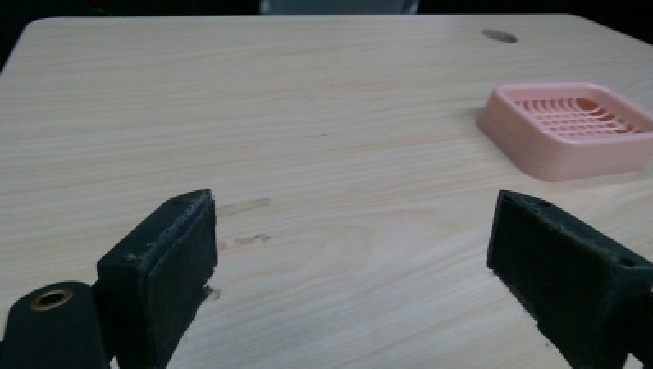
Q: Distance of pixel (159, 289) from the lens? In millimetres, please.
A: About 65 millimetres.
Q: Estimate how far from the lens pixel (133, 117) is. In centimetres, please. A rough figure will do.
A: 26 centimetres, roughly.
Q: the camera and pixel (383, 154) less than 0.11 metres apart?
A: No
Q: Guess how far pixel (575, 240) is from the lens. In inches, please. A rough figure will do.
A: It's roughly 3 inches from the lens.
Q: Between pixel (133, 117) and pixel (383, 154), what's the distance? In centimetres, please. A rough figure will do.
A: It's about 19 centimetres.
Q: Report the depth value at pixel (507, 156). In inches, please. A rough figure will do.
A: Depth: 11 inches.
